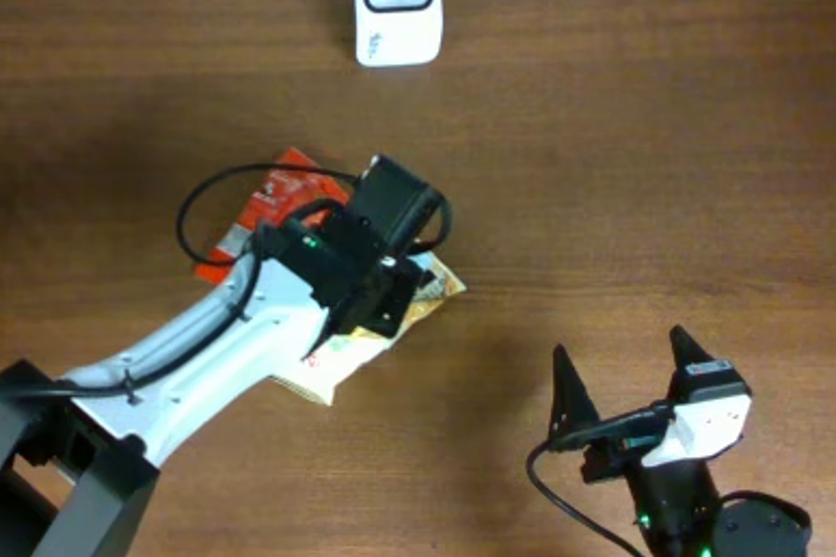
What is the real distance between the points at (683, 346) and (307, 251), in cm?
33.2
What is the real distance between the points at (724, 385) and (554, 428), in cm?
12.7
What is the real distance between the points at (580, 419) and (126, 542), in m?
0.36
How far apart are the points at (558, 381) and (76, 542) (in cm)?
42.9
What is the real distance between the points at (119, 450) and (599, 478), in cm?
42.0
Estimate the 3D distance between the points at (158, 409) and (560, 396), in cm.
37.9
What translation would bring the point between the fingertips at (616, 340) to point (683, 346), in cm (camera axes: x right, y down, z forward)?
5.0, 0.5, -0.6
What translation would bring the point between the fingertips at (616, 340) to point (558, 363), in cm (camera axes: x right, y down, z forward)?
-4.9, 1.7, -1.2
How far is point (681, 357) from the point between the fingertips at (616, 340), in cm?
5.3
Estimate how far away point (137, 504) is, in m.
0.45
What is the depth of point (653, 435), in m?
0.70
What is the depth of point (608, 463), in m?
0.70
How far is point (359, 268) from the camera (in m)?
0.63
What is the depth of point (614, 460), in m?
0.70
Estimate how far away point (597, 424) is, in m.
0.70
